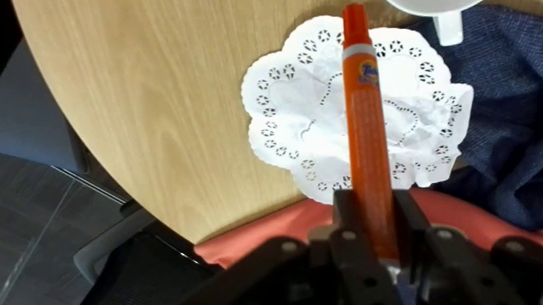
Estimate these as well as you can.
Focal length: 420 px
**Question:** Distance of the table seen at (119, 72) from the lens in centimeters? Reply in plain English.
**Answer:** The photo places the table seen at (119, 72) at a depth of 42.6 cm.

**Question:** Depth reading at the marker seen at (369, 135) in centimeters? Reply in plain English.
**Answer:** The estimated depth of the marker seen at (369, 135) from the camera is 16.3 cm.

